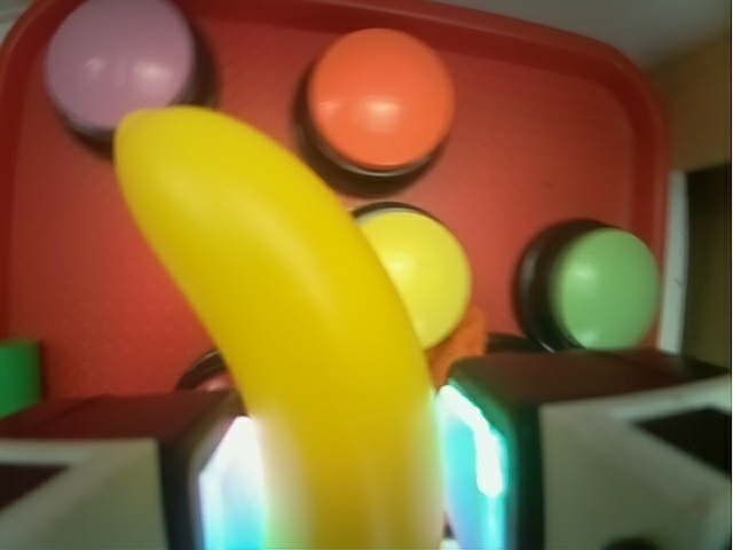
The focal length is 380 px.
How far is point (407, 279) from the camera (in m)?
0.182
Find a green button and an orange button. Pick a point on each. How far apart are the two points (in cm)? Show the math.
Green button: at (604, 277), depth ≈ 20.4 cm
Orange button: at (380, 88), depth ≈ 17.3 cm
Gap across the image ≈ 15.5 cm
Depth gap = 20.4 - 17.3 = 3.1 cm
Straight-line distance = √(gap across the image² + depth gap²) = √(15.5² + 3.1²) = 15.8 cm
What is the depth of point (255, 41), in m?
0.199
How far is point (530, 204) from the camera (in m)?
0.228
